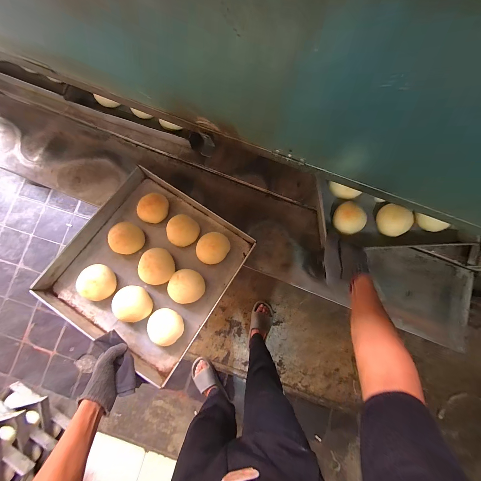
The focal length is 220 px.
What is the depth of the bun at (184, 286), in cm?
63.0
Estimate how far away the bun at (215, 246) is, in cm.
65.3
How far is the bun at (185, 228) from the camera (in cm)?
66.5
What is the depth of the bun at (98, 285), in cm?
62.2
